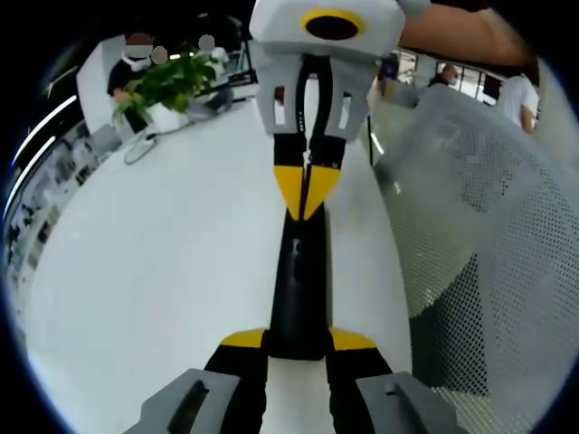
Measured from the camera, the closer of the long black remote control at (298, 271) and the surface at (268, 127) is the surface at (268, 127).
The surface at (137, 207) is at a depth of 0.232m.
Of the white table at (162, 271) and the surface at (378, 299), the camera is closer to the surface at (378, 299).
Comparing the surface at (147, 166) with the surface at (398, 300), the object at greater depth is the surface at (147, 166).
